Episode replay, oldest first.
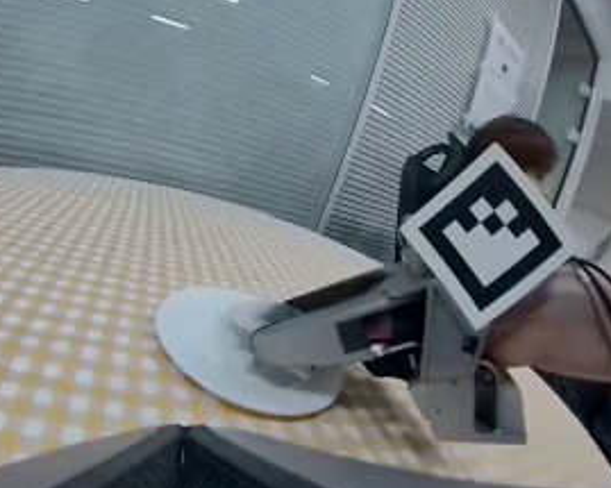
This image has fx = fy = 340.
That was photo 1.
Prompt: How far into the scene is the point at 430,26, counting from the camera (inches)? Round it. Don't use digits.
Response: forty-four inches

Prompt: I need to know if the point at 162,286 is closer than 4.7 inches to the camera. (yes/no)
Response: no

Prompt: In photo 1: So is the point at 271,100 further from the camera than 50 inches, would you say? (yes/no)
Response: no

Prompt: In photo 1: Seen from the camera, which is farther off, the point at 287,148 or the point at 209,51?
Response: the point at 287,148

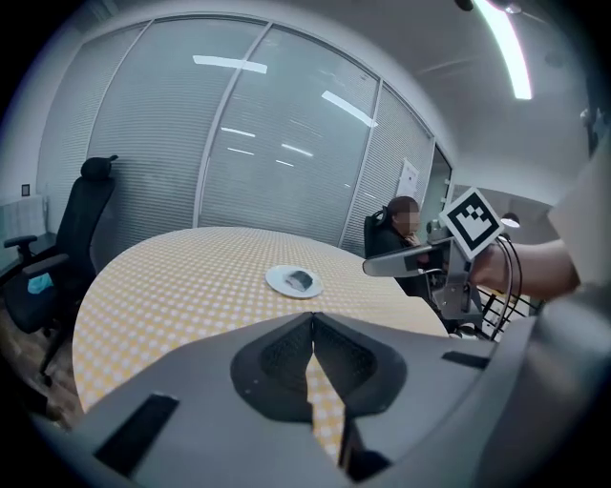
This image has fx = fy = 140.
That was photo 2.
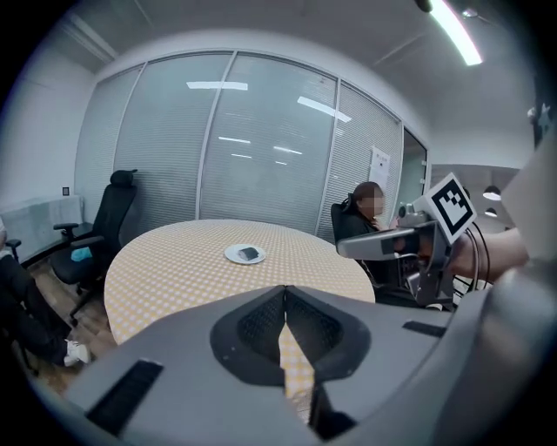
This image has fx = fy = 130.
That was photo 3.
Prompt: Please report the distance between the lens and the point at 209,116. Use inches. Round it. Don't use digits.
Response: thirty-three inches

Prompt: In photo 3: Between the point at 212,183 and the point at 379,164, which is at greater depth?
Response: the point at 379,164

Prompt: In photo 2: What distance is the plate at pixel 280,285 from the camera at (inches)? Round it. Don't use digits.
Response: thirteen inches

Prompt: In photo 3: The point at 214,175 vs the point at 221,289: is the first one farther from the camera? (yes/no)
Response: yes

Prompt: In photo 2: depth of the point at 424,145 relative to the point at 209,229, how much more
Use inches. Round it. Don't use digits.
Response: twenty-five inches

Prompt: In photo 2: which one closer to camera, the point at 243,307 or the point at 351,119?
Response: the point at 243,307

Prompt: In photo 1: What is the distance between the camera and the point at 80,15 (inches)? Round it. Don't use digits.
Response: twenty-two inches

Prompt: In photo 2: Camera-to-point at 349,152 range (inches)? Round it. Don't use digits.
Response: thirty-nine inches

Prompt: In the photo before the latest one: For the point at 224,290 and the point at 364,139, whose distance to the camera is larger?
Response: the point at 364,139

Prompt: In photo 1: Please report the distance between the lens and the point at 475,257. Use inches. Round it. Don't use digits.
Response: seven inches

